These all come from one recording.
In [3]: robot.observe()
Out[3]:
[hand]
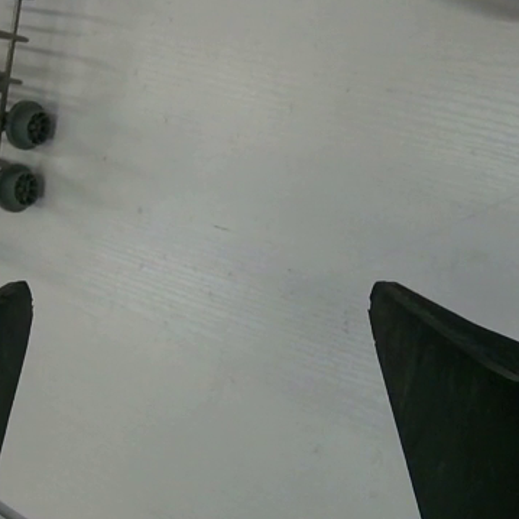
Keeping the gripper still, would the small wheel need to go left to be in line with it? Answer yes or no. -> No
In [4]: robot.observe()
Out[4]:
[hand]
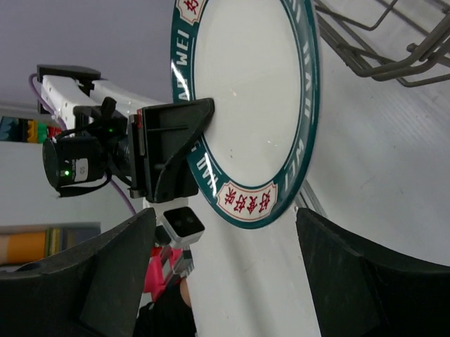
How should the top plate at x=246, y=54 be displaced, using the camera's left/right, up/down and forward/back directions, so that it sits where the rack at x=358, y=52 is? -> Right: 3.9 in, up: 0.9 in and forward: 2.0 in
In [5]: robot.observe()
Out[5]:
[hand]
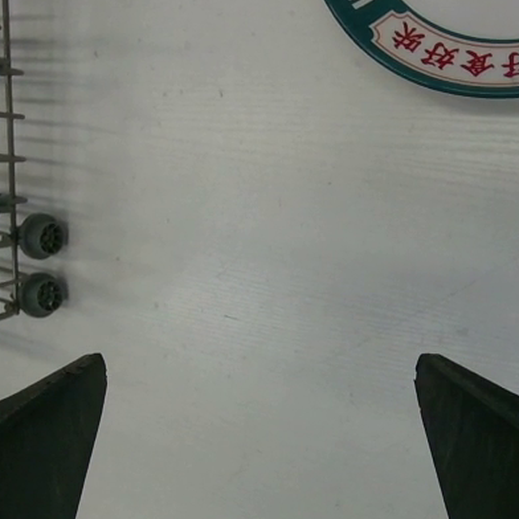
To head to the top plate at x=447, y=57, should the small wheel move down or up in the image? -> Up
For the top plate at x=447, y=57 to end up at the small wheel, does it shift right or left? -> Left
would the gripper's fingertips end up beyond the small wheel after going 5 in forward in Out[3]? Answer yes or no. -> No
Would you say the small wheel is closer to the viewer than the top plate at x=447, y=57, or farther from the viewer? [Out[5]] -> Farther
